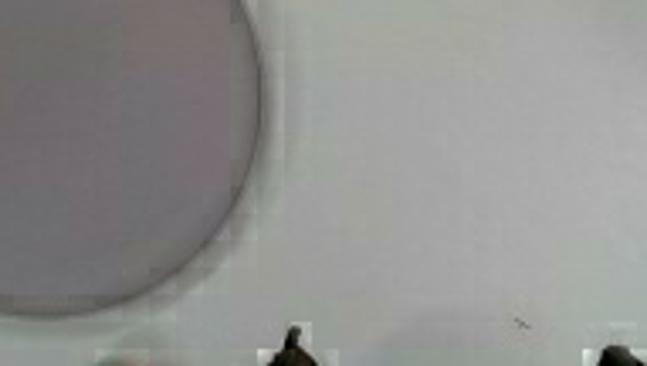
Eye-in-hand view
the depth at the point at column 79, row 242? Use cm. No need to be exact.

55

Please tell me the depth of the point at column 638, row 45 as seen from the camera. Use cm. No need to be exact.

60

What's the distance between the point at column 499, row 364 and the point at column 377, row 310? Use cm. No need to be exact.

7

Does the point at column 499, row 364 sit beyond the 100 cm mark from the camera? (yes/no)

No.

